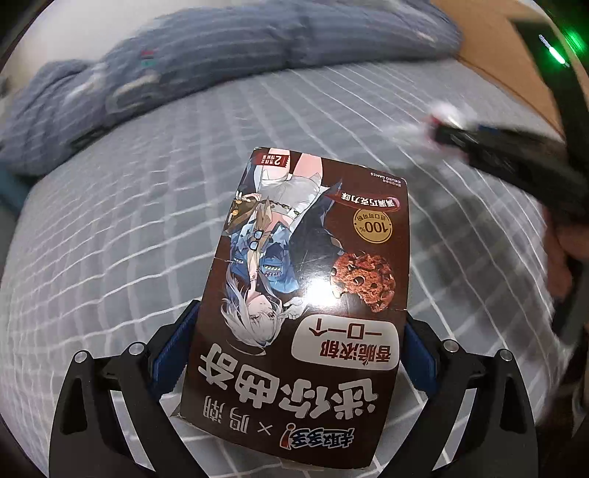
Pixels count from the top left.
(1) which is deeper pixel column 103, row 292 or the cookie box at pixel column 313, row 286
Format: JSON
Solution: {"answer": "pixel column 103, row 292"}
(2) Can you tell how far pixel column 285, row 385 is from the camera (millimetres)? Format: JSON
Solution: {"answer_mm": 73}
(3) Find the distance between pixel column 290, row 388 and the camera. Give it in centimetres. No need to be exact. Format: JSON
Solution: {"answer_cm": 7}
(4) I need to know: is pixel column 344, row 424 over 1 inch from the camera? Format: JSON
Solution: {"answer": true}
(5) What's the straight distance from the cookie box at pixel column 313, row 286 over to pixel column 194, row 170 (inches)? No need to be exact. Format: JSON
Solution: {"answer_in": 9}
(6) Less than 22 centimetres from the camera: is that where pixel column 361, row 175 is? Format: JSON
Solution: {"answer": true}
